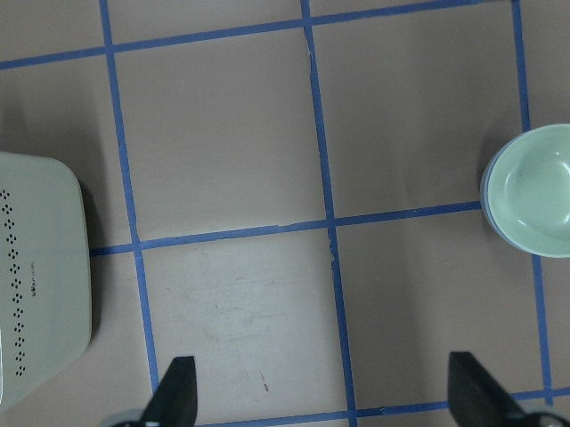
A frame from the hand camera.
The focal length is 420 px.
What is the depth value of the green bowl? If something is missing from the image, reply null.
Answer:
~0.478 m.
